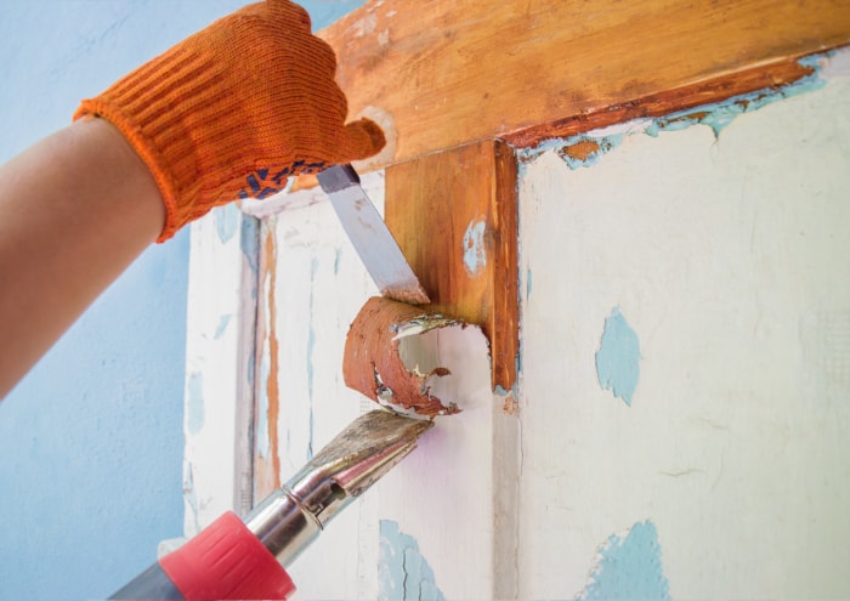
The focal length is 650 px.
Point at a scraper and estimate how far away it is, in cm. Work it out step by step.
Pixel: (370, 236)
Edge pixels: (329, 169), (413, 304)
Apparent span = sqrt((413 - 329)^2 + (304 - 169)^2) = 159 px
Physical span ≈ 9.1 cm
Depth = focal length * physical span / apparent span = 650 * 9.1 / 159 = 37.2 cm
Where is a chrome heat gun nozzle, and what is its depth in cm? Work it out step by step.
Pixel: (333, 482)
Edge pixels: (260, 540), (415, 419)
Apparent span = sqrt((415 - 260)^2 + (540 - 419)^2) = 197 px
Physical span ≈ 10.0 cm
Depth = focal length * physical span / apparent span = 650 * 10.0 / 197 = 33.0 cm
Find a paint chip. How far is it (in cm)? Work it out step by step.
Pixel: (386, 359)
Edge pixels: (369, 299), (417, 414)
Apparent span = sqrt((417 - 369)^2 + (414 - 299)^2) = 125 px
Physical span ≈ 6.8 cm
Depth = focal length * physical span / apparent span = 650 * 6.8 / 125 = 35.4 cm
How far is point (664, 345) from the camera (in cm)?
32.3
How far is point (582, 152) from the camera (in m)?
0.35
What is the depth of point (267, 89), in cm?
32.5
